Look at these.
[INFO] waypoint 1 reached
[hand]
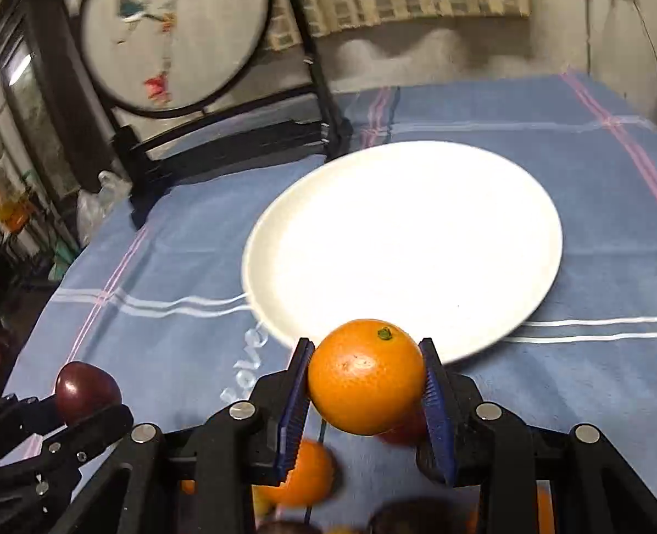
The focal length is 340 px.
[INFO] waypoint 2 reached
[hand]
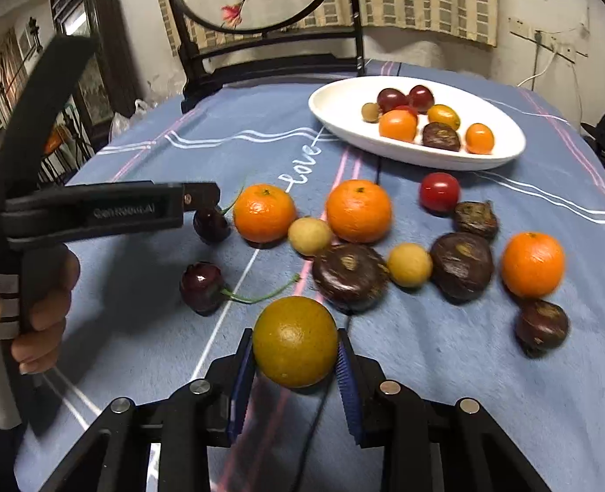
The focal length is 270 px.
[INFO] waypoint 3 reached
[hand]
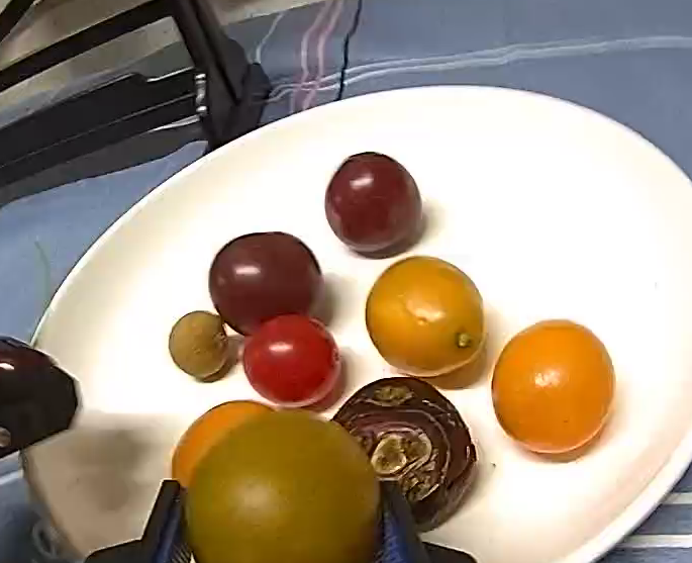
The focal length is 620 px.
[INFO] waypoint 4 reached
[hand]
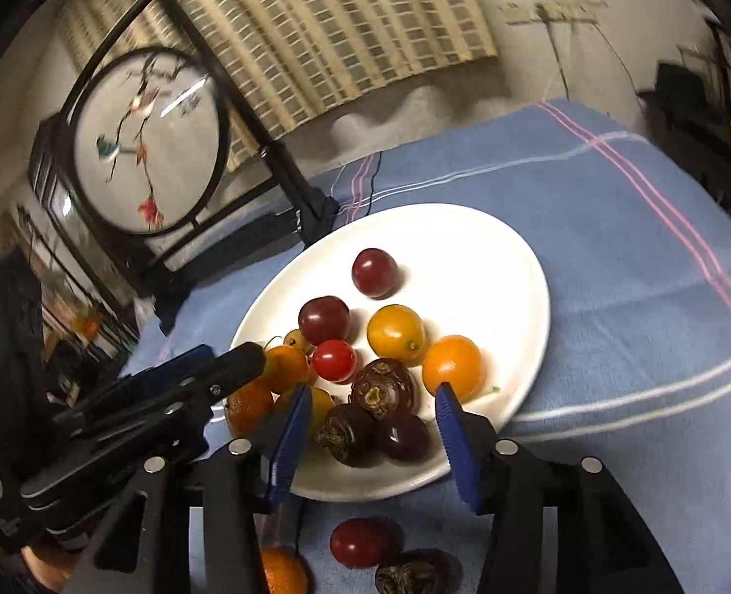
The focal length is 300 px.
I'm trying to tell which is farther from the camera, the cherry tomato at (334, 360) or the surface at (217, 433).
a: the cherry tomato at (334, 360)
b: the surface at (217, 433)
b
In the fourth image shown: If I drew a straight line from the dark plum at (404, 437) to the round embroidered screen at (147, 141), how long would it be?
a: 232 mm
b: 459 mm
b
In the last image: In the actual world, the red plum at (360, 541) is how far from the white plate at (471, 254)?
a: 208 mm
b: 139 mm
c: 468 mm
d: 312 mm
a
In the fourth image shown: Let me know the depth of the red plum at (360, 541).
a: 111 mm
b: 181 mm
a
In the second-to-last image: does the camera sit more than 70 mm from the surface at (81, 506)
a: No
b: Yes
b
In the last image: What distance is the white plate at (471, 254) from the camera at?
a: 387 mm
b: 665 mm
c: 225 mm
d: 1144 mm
c
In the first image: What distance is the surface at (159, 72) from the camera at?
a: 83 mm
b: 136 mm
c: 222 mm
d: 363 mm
d
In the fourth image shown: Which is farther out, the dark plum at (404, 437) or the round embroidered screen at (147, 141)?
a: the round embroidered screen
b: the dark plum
a
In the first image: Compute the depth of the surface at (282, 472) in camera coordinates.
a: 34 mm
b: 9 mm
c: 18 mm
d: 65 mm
d
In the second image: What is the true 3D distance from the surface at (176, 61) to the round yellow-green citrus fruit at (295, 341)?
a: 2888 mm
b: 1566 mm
b
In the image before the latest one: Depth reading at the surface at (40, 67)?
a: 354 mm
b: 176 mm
a
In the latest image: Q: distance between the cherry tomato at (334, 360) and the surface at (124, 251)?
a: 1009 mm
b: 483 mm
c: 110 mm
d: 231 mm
b
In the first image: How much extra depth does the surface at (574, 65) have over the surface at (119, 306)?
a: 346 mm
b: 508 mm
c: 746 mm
a
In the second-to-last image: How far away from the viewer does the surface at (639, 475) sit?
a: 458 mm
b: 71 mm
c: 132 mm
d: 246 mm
c
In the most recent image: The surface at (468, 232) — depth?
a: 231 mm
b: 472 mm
a
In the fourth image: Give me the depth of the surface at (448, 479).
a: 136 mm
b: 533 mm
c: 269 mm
a
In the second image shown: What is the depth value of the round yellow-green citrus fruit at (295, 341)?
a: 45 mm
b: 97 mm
b
